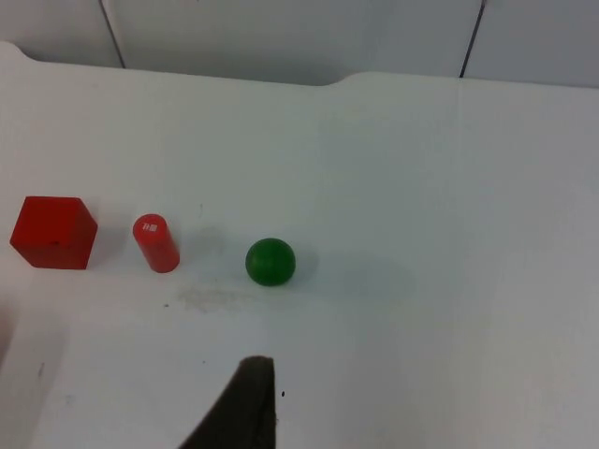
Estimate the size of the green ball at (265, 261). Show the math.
Physical size ≈ 4.4 cm
Edges: (245, 261), (295, 261)
Apparent size = 295 − 245 = 50 px
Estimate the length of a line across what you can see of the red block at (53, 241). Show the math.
Physical size ≈ 6.6 cm
Edges: (52, 268), (55, 198)
Apparent size = √((55 − 52)² + (268 − 198)²) = 70 px
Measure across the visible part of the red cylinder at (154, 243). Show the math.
Physical size ≈ 2.6 cm
Edges: (141, 249), (171, 237)
Apparent size = √((171 − 141)² + (249 − 237)²) = 32 px
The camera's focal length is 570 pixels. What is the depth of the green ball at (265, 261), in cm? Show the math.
Depth = focal length × physical size ÷ apparent size = 570 × 4.4 ÷ 50 = 50.2 cm
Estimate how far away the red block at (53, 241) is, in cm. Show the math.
Depth = focal length × physical size ÷ apparent size = 570 × 6.6 ÷ 70 = 53.7 cm
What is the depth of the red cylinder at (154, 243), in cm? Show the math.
Depth = focal length × physical size ÷ apparent size = 570 × 2.6 ÷ 32 = 46.3 cm
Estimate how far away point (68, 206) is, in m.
0.506
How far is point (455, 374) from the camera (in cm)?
47.7
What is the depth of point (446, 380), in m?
0.474
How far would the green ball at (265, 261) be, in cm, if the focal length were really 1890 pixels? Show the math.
Depth = focal length × physical size ÷ apparent size = 1890 × 4.4 ÷ 50 = 166.3 cm
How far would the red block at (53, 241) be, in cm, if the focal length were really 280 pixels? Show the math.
Depth = focal length × physical size ÷ apparent size = 280 × 6.6 ÷ 70 = 26.4 cm
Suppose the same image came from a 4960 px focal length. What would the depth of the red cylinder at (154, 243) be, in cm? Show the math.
Depth = focal length × physical size ÷ apparent size = 4960 × 2.6 ÷ 32 = 403.0 cm
